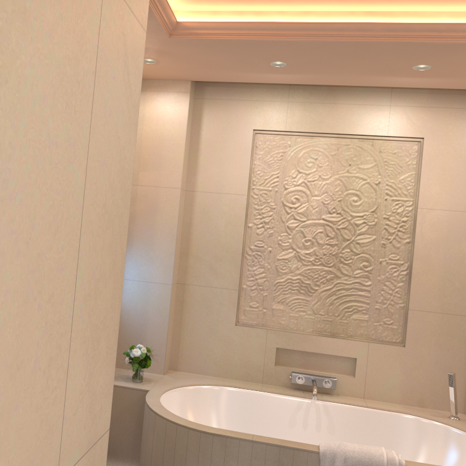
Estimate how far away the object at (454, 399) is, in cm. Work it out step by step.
Edges: (449, 373), (454, 419)
True span: about 27.3 cm
Span in pixels = sqrt((454 - 449)^2 + (419 - 373)^2) = 46 px
Focal length: about 550 px
Distance from the camera = focal length * true span / span in pixels = 550 * 27.3 / 46 = 326.4 cm
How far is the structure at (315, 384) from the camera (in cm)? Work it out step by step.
Edges: (290, 381), (336, 387)
True span: about 28.7 cm
Span in pixels = sqrt((336 - 290)^2 + (387 - 381)^2) = 46 px
Distance from the camera = focal length * true span / span in pixels = 550 * 28.7 / 46 = 343.2 cm
